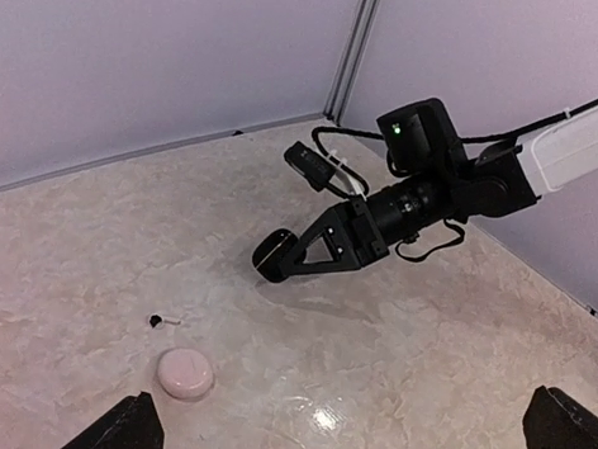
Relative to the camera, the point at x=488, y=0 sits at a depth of 0.631 m.
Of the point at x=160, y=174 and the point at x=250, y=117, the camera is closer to the point at x=160, y=174.
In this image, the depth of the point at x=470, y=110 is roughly 0.723 m.
